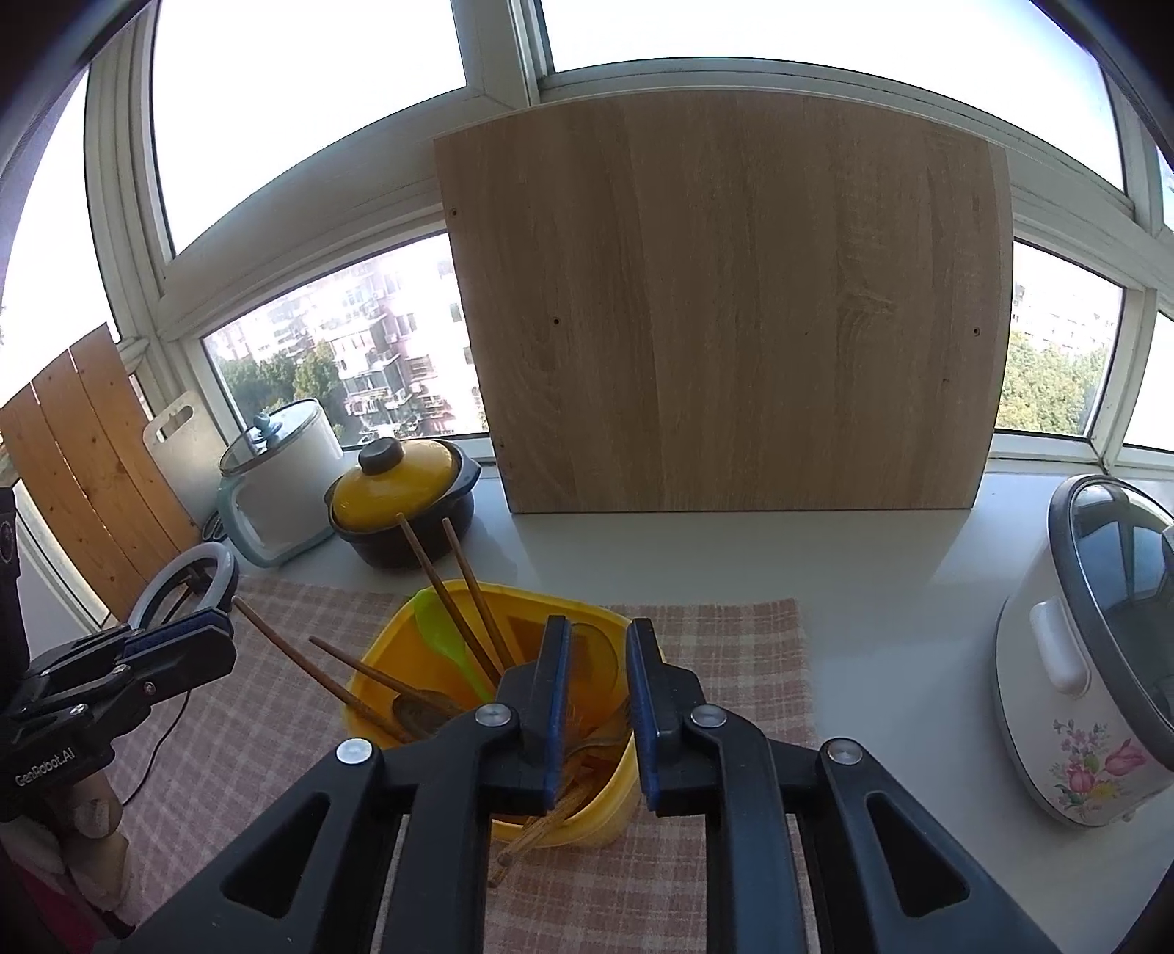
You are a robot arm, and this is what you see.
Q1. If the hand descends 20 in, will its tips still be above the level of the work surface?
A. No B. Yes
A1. A. No

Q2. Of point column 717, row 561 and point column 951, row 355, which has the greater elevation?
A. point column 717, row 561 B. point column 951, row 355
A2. B. point column 951, row 355

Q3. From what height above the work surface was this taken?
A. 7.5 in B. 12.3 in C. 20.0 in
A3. B. 12.3 in

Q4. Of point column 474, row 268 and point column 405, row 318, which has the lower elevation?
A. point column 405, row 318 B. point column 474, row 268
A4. A. point column 405, row 318

